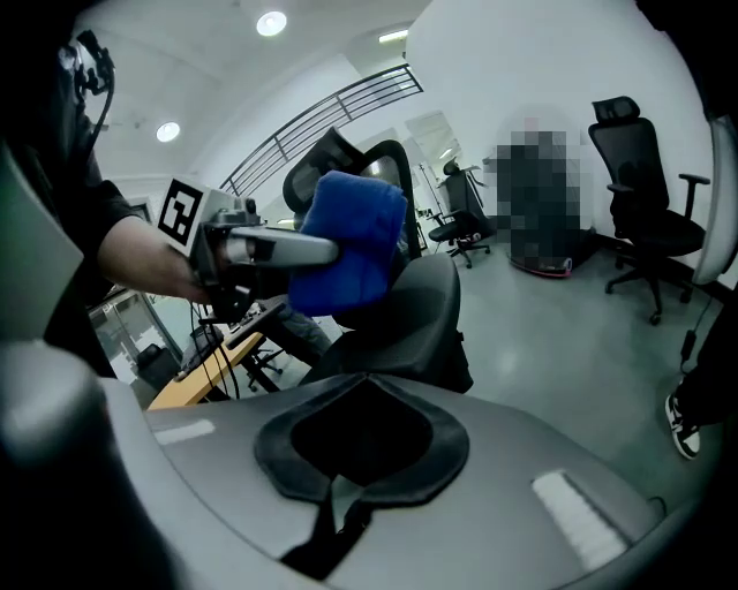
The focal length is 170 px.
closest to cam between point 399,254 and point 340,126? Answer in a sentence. The nearer one is point 399,254.
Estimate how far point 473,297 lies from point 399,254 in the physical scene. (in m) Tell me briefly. Looks like 1.22 m.
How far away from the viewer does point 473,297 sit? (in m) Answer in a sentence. That's 1.37 m.
